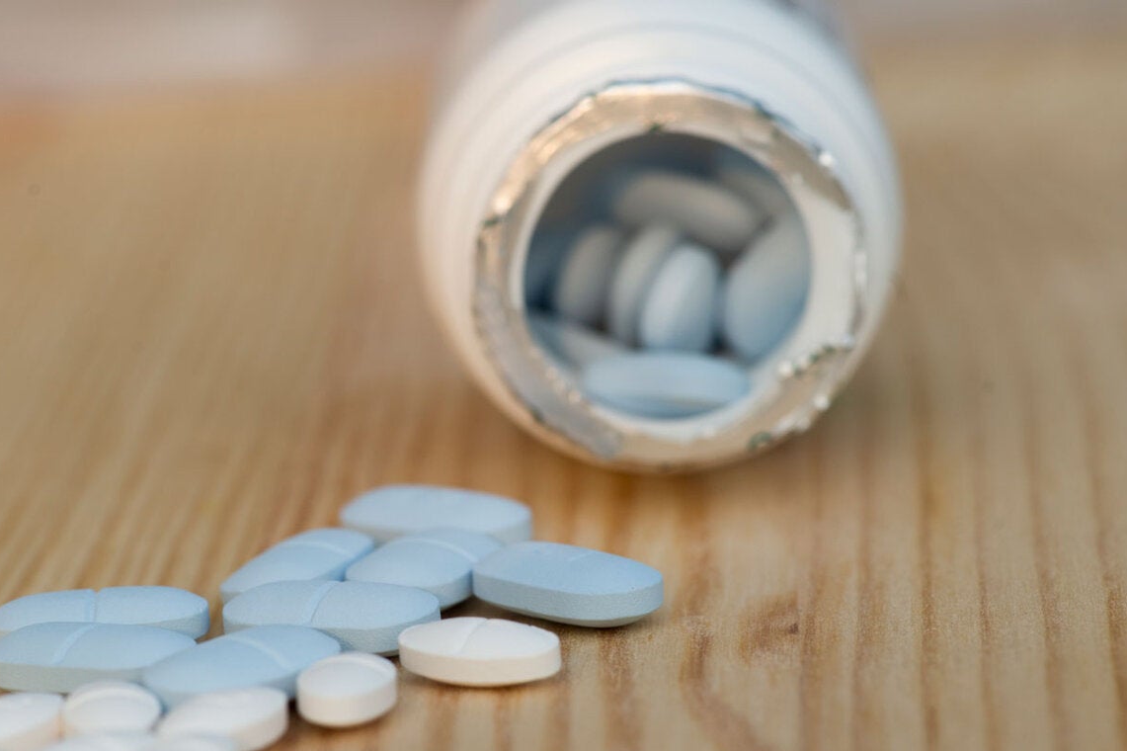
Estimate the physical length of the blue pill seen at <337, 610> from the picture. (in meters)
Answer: I make the blue pill seen at <337, 610> about 0.018 m.
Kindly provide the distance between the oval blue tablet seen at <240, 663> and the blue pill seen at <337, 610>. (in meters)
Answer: Just about 0.012 m.
